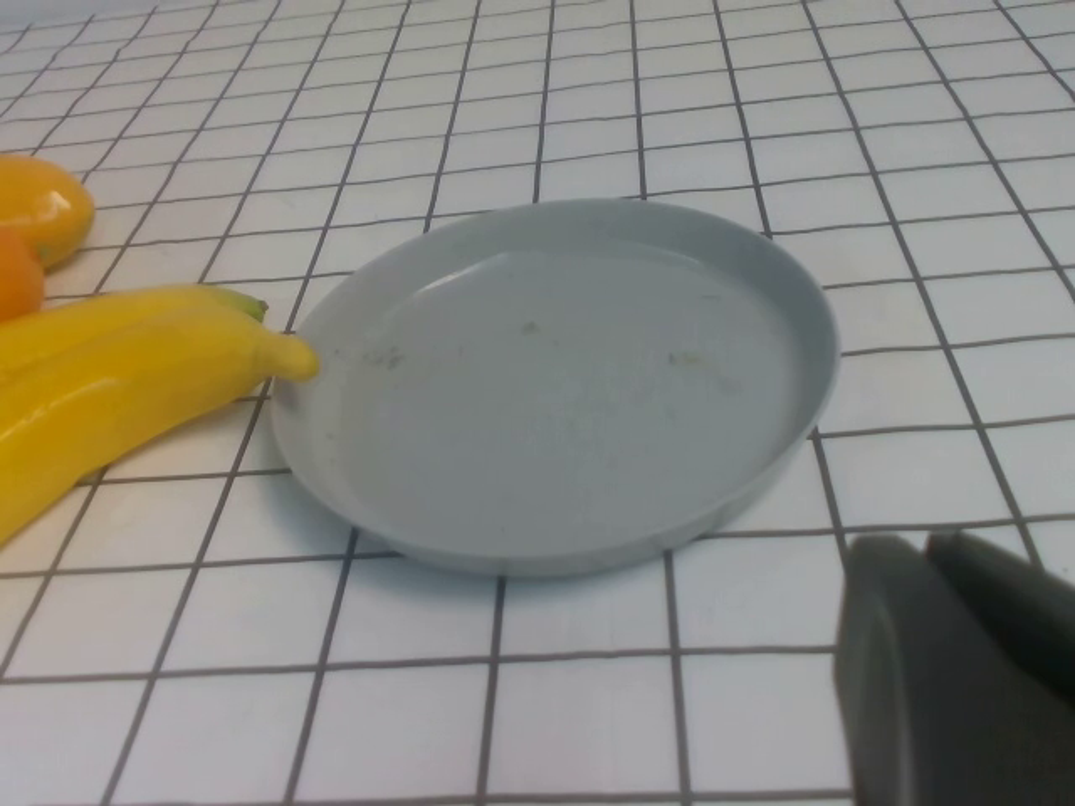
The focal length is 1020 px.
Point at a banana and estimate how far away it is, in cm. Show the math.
Pixel: (76, 410)
Endpoints: (98, 338), (151, 437)
Apparent size = √((151 − 98)² + (437 − 338)²) = 112 px
Physical size ≈ 3.8 cm
Distance = focal length × physical size ÷ apparent size = 1020 × 3.8 ÷ 112 = 34.6 cm
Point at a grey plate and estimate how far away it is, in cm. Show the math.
Pixel: (565, 385)
Endpoints: (276, 435), (836, 342)
Apparent size = √((836 − 276)² + (435 − 342)²) = 568 px
Physical size ≈ 18.6 cm
Distance = focal length × physical size ÷ apparent size = 1020 × 18.6 ÷ 568 = 33.4 cm
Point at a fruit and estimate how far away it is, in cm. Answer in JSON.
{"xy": [46, 205], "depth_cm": 45.6}
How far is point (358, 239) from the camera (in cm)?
46.3
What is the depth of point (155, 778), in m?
0.27
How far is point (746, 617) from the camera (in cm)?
27.7
